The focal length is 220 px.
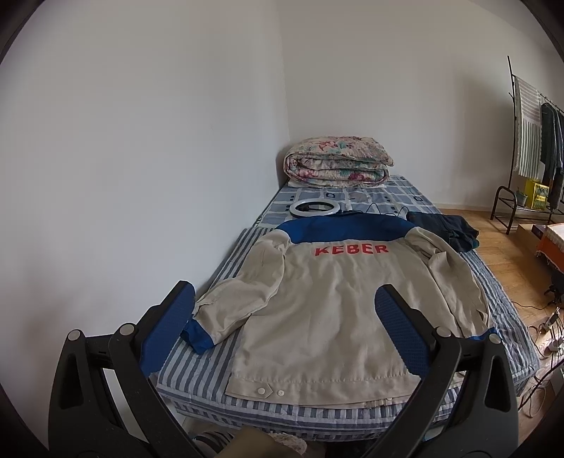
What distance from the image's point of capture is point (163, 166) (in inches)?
18.43

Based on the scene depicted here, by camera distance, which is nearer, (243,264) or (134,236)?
(134,236)

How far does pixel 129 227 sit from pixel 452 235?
39.97 inches

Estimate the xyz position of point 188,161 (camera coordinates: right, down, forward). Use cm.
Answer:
(-26.5, -17.8, 56.9)

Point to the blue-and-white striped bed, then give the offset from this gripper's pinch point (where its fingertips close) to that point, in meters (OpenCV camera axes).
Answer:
[197,373], offset (-0.189, 0.303, 0.254)

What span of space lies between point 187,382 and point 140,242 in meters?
0.329

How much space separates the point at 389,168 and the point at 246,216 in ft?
4.952

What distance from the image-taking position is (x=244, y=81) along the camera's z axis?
880 mm

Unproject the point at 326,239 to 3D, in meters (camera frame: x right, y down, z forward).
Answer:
(0.172, 0.060, 0.848)

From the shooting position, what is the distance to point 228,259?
0.787 metres

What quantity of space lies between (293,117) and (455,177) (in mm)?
1765

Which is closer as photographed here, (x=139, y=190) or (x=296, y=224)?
(x=139, y=190)

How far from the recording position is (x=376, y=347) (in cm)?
40.2

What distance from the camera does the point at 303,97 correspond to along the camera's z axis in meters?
1.736

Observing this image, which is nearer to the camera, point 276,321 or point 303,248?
point 276,321

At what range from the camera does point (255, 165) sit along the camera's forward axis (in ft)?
3.603

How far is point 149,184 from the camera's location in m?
0.432

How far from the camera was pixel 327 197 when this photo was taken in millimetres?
1347
